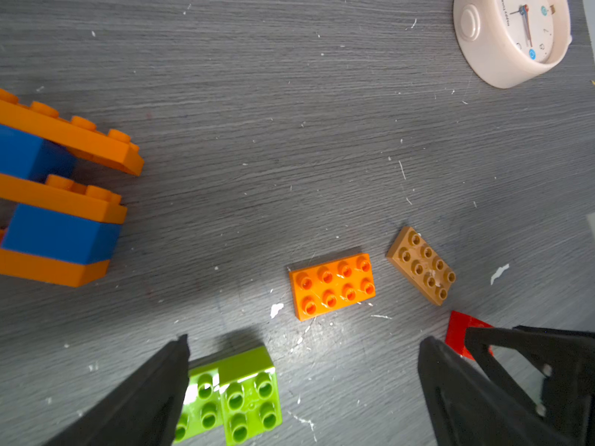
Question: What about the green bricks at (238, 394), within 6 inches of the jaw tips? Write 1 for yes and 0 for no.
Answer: 1

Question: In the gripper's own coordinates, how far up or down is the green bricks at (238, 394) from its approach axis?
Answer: 2.1 inches down

